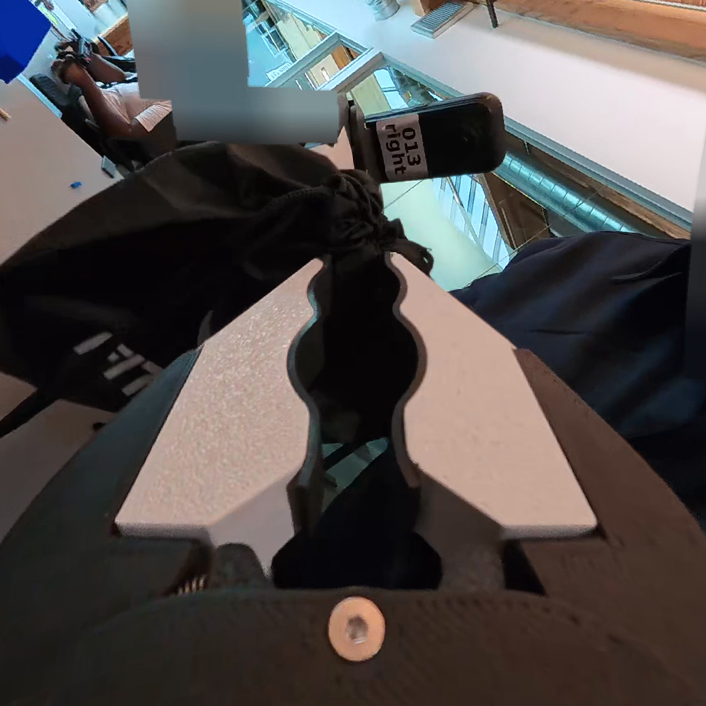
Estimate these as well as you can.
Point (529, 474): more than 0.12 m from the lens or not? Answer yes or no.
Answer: no
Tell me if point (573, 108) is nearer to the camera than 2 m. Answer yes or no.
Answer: no
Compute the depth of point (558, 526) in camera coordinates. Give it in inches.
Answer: about 2.6 in
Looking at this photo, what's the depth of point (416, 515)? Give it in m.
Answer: about 0.075 m
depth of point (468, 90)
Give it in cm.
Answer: about 306.1 cm
